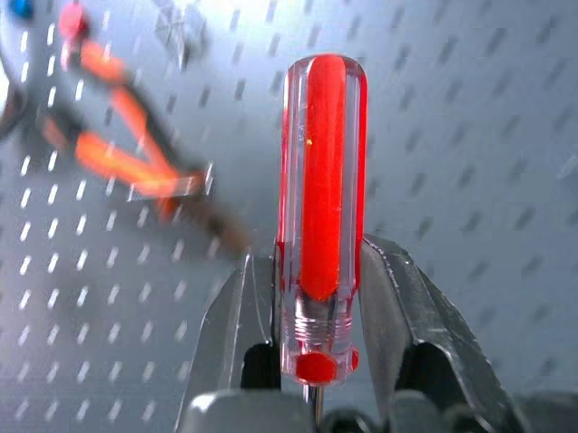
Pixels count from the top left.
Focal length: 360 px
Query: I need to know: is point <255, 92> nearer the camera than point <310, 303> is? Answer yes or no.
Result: no
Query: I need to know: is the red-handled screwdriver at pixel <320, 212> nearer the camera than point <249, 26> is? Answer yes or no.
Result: yes
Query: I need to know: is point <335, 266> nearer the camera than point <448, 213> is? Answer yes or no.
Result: yes
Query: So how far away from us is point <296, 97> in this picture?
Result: ~10.2 centimeters
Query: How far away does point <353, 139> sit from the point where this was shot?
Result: ~10.1 centimeters
